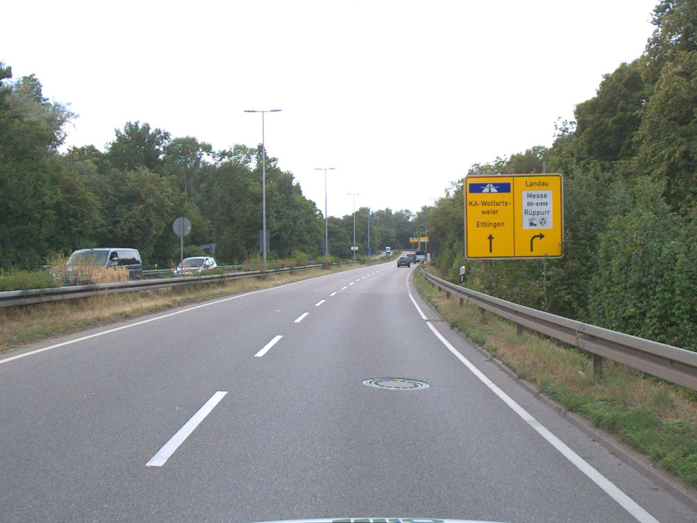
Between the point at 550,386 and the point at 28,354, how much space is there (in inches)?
305

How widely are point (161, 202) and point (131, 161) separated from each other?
377 inches

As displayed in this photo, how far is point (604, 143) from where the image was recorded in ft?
187

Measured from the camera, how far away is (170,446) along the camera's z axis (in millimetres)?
5810

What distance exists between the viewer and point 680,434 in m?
5.71

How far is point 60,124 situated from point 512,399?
59.0 metres

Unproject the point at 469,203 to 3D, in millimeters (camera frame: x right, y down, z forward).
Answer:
(3434, -1570, 19852)

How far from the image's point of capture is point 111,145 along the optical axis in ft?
232

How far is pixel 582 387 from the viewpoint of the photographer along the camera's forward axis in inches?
309

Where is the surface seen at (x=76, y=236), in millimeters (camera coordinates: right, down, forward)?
(-20394, -1819, 52823)

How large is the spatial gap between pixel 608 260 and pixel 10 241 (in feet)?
131

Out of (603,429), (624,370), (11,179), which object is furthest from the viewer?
(11,179)

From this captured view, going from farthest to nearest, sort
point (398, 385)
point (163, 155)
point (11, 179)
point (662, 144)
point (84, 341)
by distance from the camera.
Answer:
point (163, 155)
point (11, 179)
point (662, 144)
point (84, 341)
point (398, 385)

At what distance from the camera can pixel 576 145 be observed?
72535mm

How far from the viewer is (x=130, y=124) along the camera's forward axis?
7242 centimetres

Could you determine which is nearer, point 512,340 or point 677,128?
point 512,340

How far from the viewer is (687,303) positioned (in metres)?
13.4

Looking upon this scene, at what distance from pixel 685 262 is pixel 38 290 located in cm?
1410

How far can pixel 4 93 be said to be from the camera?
44027mm

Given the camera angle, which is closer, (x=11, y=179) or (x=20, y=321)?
(x=20, y=321)

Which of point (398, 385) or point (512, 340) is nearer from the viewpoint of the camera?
point (398, 385)

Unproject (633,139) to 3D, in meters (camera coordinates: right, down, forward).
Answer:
(9.70, -3.96, 23.88)

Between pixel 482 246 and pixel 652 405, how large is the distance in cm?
1330
